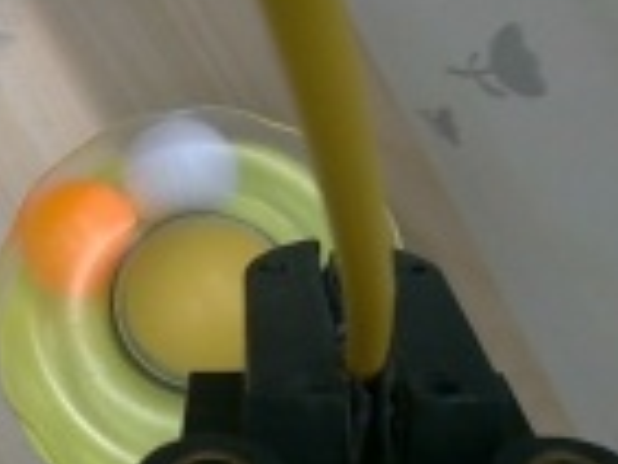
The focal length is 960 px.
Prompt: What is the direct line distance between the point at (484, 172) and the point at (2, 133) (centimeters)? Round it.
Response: It comes to 14 centimetres.

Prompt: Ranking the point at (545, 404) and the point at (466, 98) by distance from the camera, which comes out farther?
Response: I think the point at (545, 404).

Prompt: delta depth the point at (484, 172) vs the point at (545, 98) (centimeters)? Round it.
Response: Estimated 5 centimetres.

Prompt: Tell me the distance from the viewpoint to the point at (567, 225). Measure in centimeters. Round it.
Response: The point at (567, 225) sits about 24 centimetres away.

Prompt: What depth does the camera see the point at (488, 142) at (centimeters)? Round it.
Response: Roughly 26 centimetres from the viewpoint.

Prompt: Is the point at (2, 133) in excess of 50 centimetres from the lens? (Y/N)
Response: N.

